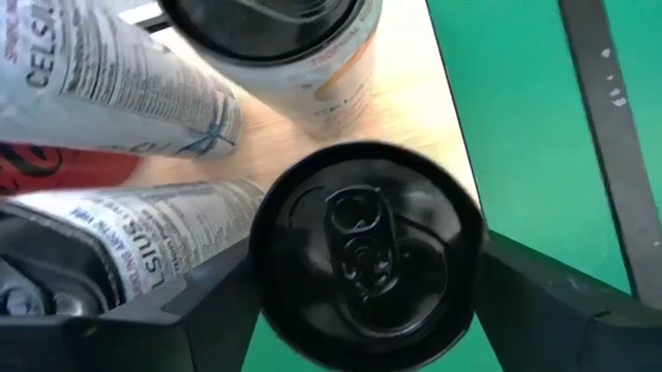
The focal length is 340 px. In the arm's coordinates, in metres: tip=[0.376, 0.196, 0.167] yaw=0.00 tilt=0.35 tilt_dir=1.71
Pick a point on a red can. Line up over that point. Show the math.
Red can: pixel (37, 166)
Spot straight below the gripper: (364, 248)
Error right in the picture ≈ -0.158 m
Error up in the picture ≈ 0.030 m
Picture right, in the arm's axes = (cos(yaw), sin(yaw)) = (cos(0.00), sin(0.00)) = (1.000, 0.000)
Picture up, in the arm's axes = (-sin(yaw), cos(yaw)) = (0.000, 1.000)
Move = error right * picture right + error up * picture up = -0.158 * (1.000, 0.000) + 0.030 * (0.000, 1.000) = (-0.158, 0.030) m
Goal = tip + move = (0.376, 0.196) + (-0.158, 0.030) = (0.218, 0.226) m
Distance to move = sqrt((-0.158)^2 + 0.030^2) = 0.161 m
Lined up before the move (within 0.02 m)? 0.161 >= 0.02, so no
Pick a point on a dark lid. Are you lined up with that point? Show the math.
Dark lid: pixel (366, 233)
Spot straight below the gripper: (364, 248)
Error right in the picture ≈ -0.001 m
Error up in the picture ≈ 0.009 m
Picture right, in the arm's axes = (cos(yaw), sin(yaw)) = (cos(0.00), sin(0.00)) = (1.000, 0.000)
Picture up, in the arm's axes = (-sin(yaw), cos(yaw)) = (0.000, 1.000)
Move = error right * picture right + error up * picture up = -0.001 * (1.000, 0.000) + 0.009 * (0.000, 1.000) = (-0.001, 0.009) m
Goal = tip + move = (0.376, 0.196) + (-0.001, 0.009) = (0.375, 0.205) m
Distance to move = sqrt((-0.001)^2 + 0.009^2) = 0.009 m
Lined up (within 0.02 m)? 0.009 < 0.02, so yes
